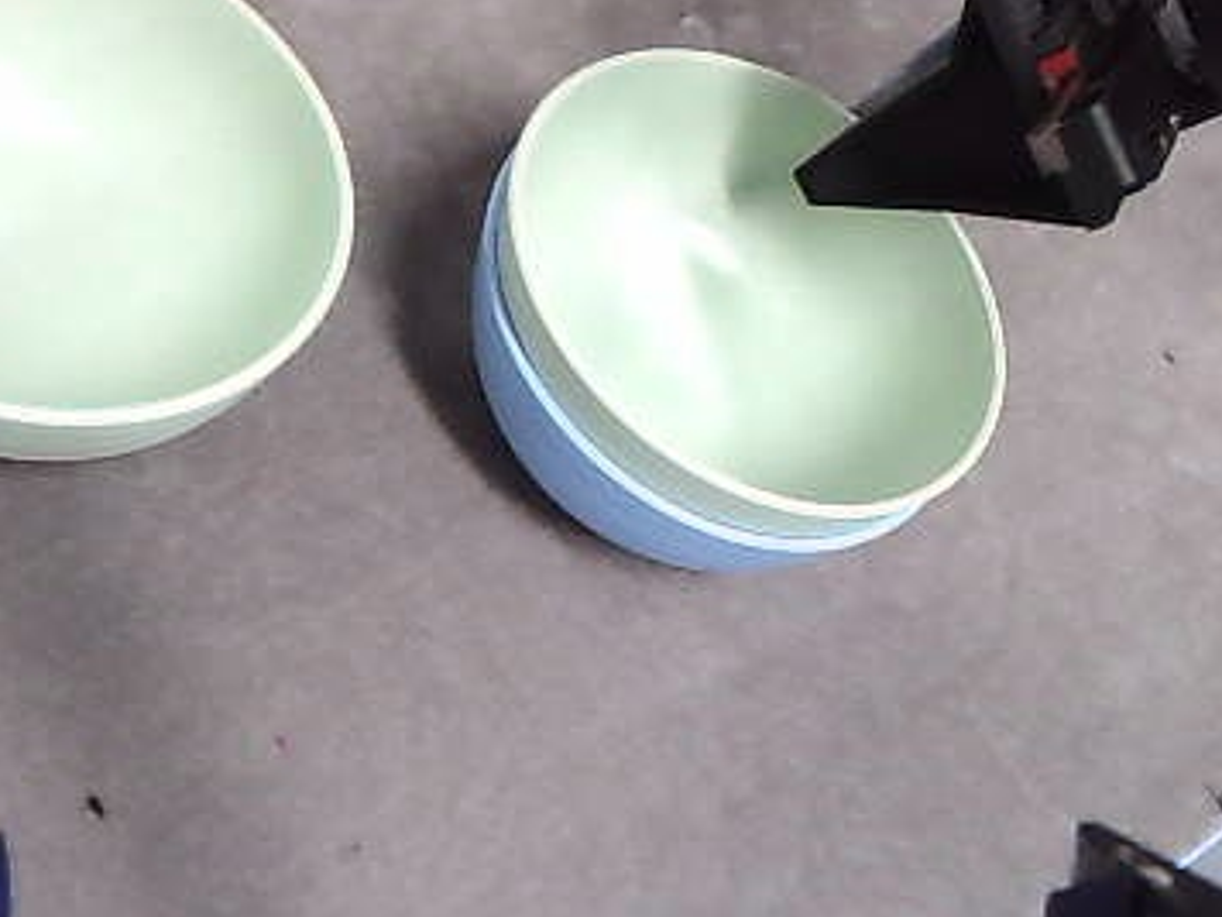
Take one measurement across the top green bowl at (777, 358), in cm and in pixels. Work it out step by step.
Real size ≈ 13.8 cm
Edge pixels: (547, 101), (938, 492)
Size in the image = √((938 - 547)² + (492 - 101)²) = 553 px
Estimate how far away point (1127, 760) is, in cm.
45.6
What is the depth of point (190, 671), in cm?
35.7
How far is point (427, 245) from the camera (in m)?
0.438
